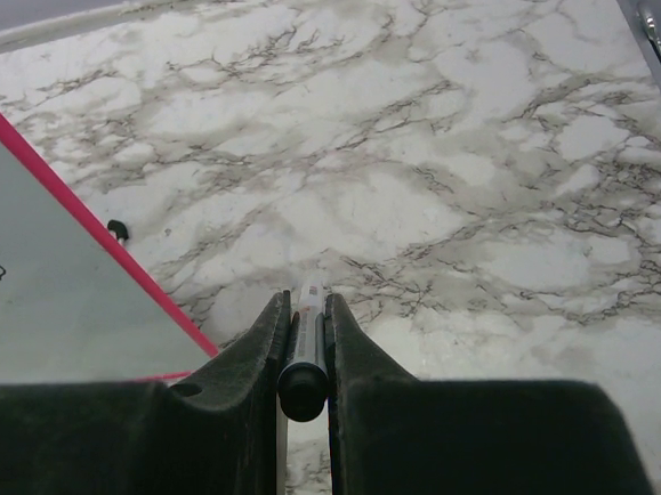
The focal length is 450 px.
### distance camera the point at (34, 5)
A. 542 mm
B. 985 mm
A

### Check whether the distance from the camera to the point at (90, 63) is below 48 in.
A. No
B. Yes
B

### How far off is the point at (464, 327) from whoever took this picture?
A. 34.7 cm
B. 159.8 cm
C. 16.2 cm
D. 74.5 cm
A

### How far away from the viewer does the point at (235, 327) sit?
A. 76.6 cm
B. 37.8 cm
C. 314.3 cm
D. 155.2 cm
B

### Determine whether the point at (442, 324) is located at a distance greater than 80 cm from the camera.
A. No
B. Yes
A

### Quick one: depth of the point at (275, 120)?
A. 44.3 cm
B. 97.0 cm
A

